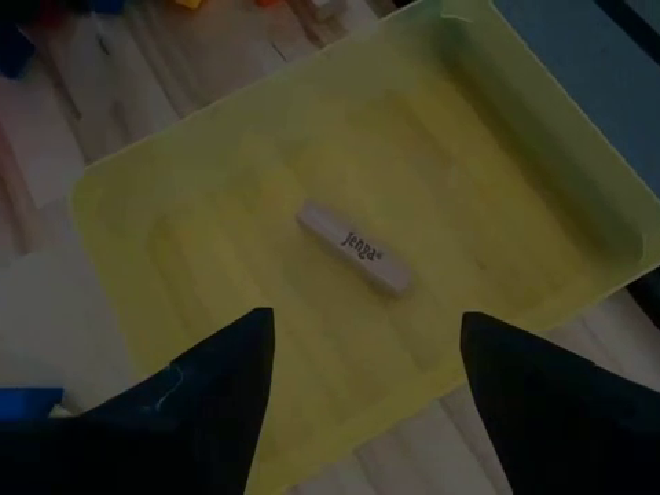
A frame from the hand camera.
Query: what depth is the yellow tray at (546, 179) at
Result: From where the picture was taken, the yellow tray at (546, 179) is about 276 mm away.
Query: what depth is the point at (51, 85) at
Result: From where the picture was taken, the point at (51, 85) is about 331 mm away.
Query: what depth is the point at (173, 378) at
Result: From where the picture was taken, the point at (173, 378) is about 70 mm away.
